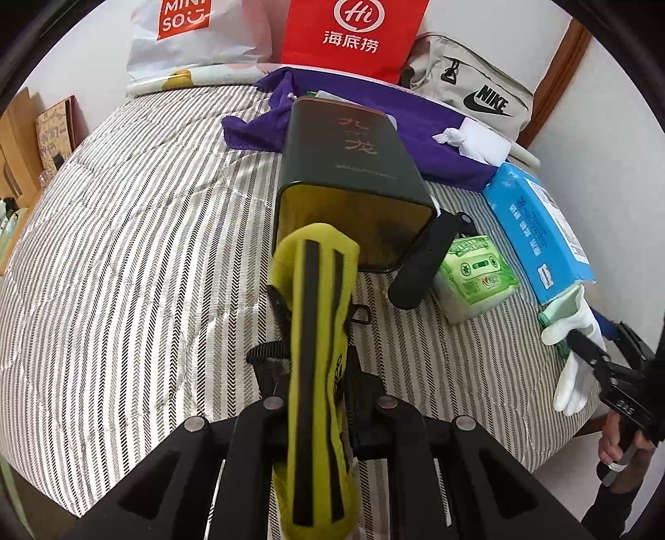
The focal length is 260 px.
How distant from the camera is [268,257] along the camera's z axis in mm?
152

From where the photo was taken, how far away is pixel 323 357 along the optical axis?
7.6 centimetres

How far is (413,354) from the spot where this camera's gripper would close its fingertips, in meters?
0.052

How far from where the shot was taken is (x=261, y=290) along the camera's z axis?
5.55 inches

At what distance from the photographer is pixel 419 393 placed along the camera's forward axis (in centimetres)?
13.2

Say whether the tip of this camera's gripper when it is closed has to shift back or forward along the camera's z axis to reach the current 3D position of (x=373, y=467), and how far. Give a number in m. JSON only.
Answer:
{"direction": "back", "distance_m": 0.023}

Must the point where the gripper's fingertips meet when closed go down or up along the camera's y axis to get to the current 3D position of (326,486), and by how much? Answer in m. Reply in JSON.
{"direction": "down", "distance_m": 0.019}

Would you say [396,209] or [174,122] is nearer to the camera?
[396,209]

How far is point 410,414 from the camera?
2.88 inches

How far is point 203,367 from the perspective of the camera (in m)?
0.114

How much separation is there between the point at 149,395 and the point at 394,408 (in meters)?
0.117

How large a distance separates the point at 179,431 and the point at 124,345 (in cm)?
8.1

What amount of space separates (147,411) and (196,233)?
0.371 ft

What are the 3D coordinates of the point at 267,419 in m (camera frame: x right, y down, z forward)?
(-0.019, 0.041, 0.071)

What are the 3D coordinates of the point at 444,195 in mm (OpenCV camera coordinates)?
(121, -98, 235)

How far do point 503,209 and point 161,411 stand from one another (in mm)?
347

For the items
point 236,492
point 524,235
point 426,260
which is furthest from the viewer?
point 524,235

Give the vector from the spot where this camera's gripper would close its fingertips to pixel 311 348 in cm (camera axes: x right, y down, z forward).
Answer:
(-0.5, -1.7, -5.6)

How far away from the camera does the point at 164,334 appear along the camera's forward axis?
0.116 m

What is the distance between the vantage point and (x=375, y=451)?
67 millimetres

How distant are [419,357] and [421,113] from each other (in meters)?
0.393

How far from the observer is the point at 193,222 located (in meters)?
0.153

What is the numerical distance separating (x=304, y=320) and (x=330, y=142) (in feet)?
0.318

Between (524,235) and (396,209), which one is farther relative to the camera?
(524,235)

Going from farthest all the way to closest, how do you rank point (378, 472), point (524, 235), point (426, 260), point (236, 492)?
point (524, 235) → point (426, 260) → point (378, 472) → point (236, 492)

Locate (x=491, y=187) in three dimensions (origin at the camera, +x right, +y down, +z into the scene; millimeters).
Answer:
(193, -121, 241)
